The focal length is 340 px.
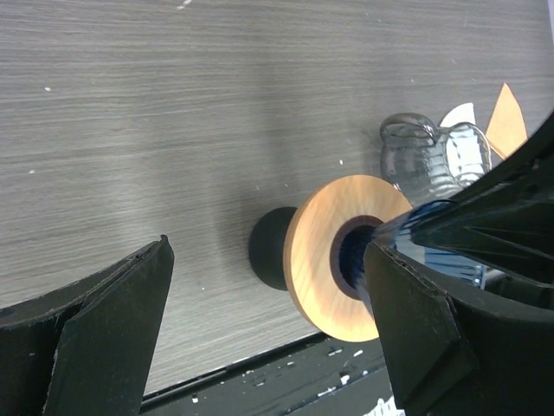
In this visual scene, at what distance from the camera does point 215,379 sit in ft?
1.11

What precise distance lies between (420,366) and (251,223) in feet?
0.91

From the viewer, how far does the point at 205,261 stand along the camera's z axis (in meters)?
0.34

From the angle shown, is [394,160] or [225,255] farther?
[394,160]

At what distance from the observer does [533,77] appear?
0.59 m

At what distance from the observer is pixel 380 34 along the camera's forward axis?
448 millimetres

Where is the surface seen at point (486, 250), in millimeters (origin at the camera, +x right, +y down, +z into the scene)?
(126, 25, 202)

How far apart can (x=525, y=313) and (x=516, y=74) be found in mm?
664

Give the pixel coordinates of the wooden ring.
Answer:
(325, 252)

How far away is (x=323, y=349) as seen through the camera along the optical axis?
39.0cm

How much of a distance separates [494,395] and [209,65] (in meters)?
0.36

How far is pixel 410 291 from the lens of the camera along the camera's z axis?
10.1 cm

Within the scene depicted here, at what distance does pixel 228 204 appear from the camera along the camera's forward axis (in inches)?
13.83

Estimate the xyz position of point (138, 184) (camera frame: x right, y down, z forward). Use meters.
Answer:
(-0.130, -0.024, 0.316)

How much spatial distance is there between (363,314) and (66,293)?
19.9 cm

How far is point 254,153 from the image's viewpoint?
0.37 m

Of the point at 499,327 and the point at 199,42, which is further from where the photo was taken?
the point at 199,42

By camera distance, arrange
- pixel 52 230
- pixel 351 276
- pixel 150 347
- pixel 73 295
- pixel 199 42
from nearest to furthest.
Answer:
pixel 73 295, pixel 150 347, pixel 351 276, pixel 52 230, pixel 199 42
